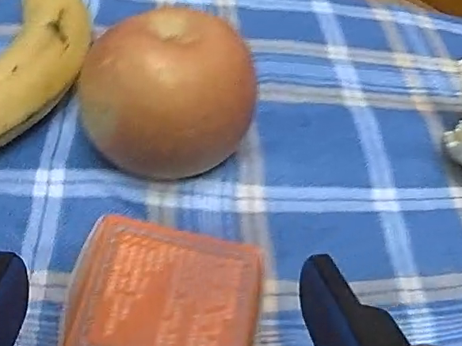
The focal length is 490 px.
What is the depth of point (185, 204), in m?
0.20
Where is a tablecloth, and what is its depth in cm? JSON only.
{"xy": [334, 118], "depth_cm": 24.0}
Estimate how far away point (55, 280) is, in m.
0.17
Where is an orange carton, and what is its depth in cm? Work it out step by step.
Position in the image: (164, 316)
Endpoints: (70, 286), (257, 327)
Apparent size = √((257 - 70)² + (327 - 286)²) = 191 px
Physical size ≈ 5.1 cm
Depth = focal length × physical size / apparent size = 490 × 5.1 / 191 = 13.1 cm
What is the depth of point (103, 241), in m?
0.13
